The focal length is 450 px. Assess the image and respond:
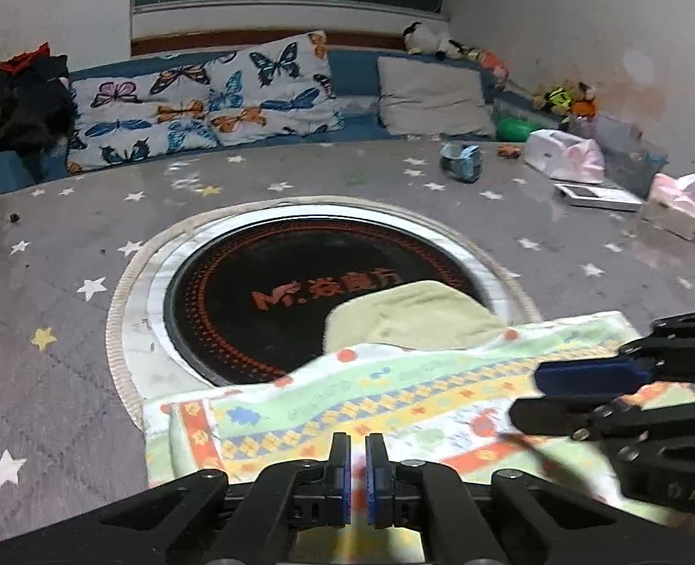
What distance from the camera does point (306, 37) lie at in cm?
181.1

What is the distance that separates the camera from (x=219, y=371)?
250mm

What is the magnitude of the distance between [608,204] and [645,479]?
1.801 feet

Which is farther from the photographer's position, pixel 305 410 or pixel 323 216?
pixel 323 216

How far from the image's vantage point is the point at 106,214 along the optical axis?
0.41 meters

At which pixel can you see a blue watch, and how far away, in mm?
(461, 161), 533 mm

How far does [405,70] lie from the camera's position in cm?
205.8

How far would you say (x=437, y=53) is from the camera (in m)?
2.20

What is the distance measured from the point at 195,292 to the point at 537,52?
2593 mm

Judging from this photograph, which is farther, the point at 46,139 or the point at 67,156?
the point at 67,156

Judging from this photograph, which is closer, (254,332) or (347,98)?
(254,332)

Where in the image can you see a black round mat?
[330,298]

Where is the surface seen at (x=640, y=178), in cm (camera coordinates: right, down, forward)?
(127.1, -49.6, 160.1)

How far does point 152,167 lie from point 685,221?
74.8 cm

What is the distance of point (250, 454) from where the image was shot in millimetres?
181

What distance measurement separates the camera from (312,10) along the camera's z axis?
2330 millimetres

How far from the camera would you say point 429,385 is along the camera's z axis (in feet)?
0.73

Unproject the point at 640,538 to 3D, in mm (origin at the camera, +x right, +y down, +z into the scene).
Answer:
(51, 43, 55)

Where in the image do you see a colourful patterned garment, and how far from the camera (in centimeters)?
(354, 400), 20.7 centimeters

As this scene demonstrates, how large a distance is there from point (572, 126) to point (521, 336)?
1.96 m
